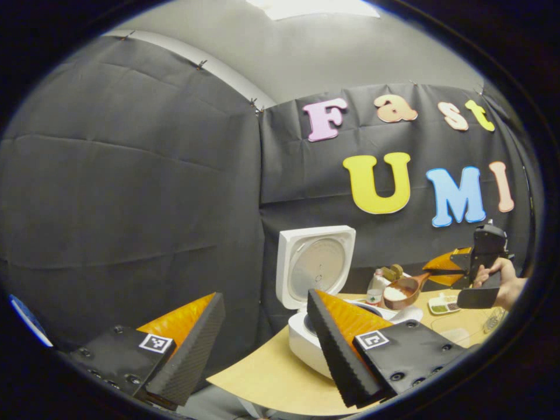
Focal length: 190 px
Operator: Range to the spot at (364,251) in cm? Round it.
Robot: 86 centimeters
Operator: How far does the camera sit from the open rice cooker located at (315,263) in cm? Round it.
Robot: 49 centimeters
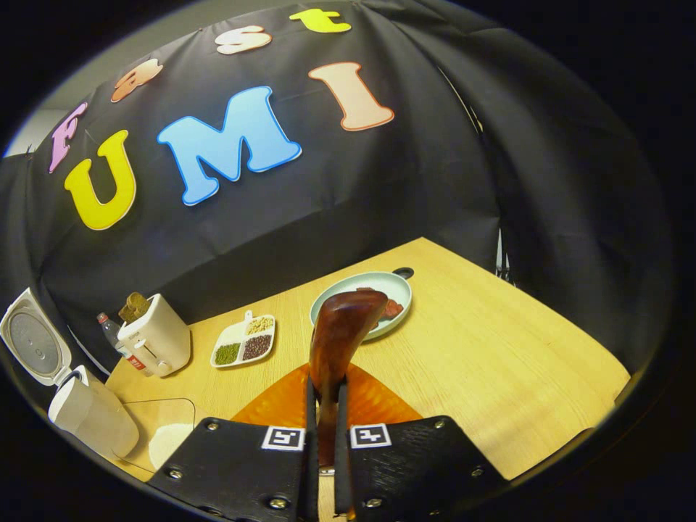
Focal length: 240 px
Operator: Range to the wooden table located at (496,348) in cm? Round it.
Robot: 24 centimeters
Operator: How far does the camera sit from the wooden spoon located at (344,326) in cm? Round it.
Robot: 9 centimeters
